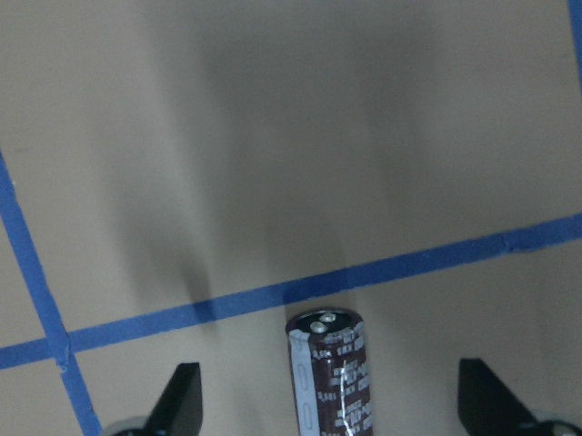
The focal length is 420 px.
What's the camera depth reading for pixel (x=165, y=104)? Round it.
17 cm
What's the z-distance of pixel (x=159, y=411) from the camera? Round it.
11 cm
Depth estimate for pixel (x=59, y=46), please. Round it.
16 cm
